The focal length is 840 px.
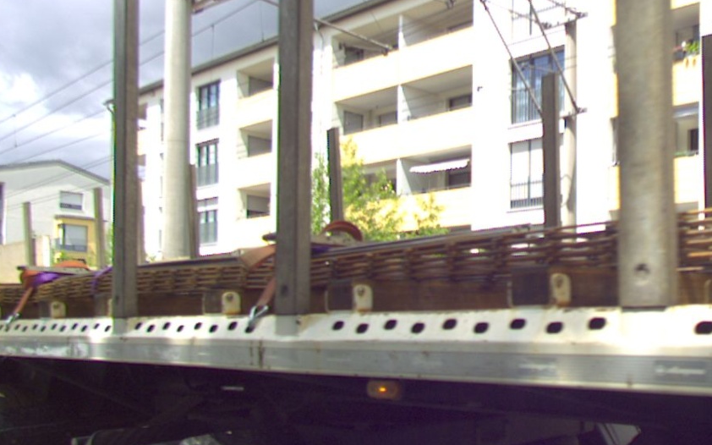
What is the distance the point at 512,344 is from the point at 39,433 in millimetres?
7701

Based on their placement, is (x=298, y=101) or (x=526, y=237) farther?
(x=298, y=101)

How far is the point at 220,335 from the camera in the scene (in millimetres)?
2322

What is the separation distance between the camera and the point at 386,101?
82.1 inches

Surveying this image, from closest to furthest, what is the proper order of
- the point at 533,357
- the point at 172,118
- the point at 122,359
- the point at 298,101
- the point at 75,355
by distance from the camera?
the point at 298,101 < the point at 533,357 < the point at 172,118 < the point at 122,359 < the point at 75,355

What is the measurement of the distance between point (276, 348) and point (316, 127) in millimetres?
861

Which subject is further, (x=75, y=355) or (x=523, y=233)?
(x=75, y=355)

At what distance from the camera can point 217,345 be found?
244 centimetres

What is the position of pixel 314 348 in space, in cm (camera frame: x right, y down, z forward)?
(-11, 35, 241)

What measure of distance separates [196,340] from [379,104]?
876 mm

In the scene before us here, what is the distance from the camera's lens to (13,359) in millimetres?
3625

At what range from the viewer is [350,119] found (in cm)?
190

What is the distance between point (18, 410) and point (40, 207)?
484cm

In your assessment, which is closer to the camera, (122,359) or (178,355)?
(178,355)

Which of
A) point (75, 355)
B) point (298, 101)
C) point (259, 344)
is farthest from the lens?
point (75, 355)

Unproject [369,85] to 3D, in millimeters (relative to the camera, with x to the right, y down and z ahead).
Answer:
(37, -294, 1948)

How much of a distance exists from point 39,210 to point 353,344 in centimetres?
867

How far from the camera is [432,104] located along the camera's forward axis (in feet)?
6.76

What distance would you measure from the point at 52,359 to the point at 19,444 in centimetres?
616

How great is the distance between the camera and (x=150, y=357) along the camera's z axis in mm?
2792

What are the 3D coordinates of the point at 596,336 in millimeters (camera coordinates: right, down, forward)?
(479, 218, 1627)

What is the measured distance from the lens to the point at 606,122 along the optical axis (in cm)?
435

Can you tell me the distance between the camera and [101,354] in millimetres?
3017
